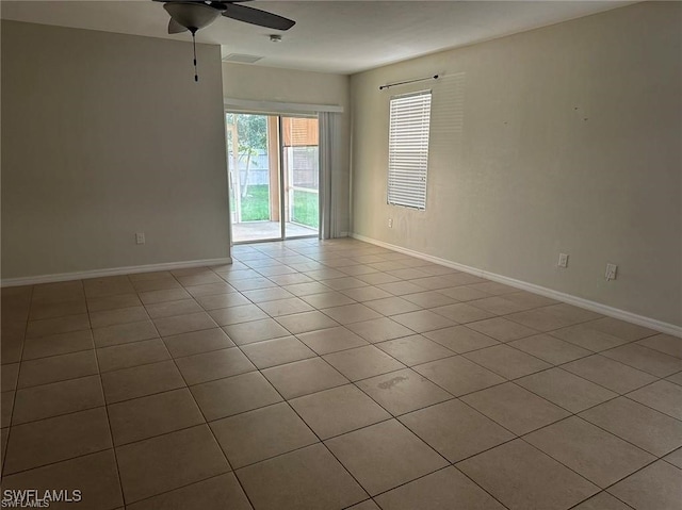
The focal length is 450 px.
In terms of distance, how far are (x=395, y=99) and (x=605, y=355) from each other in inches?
160

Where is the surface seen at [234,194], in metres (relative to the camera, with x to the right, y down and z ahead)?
(-1.53, -0.88, 6.45)

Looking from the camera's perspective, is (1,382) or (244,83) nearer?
(1,382)

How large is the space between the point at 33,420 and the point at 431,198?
14.6 feet

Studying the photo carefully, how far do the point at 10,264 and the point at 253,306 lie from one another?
8.19 ft

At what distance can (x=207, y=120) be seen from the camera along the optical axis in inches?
195

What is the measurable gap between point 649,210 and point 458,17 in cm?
214

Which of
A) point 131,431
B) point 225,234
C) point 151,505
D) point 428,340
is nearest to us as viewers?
point 151,505

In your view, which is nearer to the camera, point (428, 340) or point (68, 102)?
point (428, 340)

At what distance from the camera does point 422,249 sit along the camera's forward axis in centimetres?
572

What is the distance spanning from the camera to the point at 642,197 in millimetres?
3414

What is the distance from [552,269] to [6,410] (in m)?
4.17

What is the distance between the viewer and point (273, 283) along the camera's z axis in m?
4.55

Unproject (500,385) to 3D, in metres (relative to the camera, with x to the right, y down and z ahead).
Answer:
(0.92, 0.76, 2.58)

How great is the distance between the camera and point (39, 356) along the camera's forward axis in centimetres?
287

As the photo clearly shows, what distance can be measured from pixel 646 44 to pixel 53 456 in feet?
14.6

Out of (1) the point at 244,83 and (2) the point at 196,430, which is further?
(1) the point at 244,83

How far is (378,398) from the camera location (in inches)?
95.9

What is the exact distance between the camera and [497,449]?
2.03 metres

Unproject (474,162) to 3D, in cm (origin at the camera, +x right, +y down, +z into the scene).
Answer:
(144, -100, 482)

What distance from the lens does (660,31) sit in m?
3.20

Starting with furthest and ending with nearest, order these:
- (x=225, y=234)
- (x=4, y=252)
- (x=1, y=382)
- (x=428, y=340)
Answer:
(x=225, y=234) → (x=4, y=252) → (x=428, y=340) → (x=1, y=382)

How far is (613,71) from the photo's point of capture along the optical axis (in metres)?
3.51
